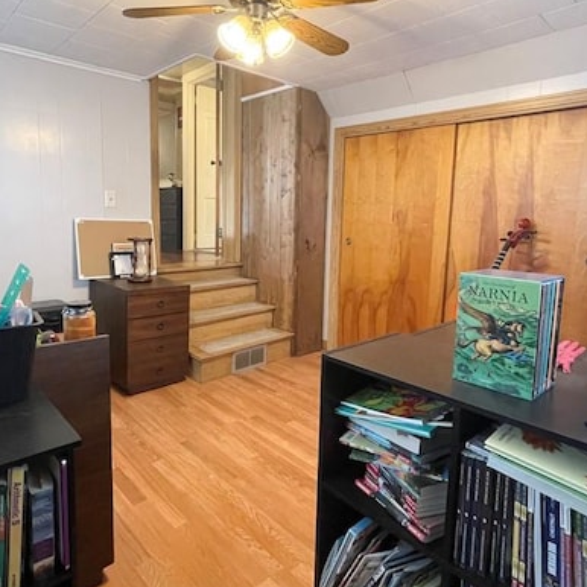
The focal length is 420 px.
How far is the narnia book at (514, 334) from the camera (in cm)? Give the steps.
Endpoints: (513, 270), (513, 397)
Actual span ≈ 25.1 cm
Apparent span = 397 − 270 = 127 px
Distance = focal length × actual span / apparent span = 420 × 25.1 / 127 = 83.0 cm
